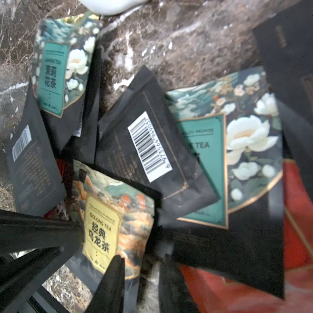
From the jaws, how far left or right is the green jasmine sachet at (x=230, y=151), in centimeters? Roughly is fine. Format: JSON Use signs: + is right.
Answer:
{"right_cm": 4}
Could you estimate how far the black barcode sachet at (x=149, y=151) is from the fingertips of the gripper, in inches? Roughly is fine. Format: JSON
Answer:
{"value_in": 2}
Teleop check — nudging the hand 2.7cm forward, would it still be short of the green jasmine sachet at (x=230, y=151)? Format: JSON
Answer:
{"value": false}
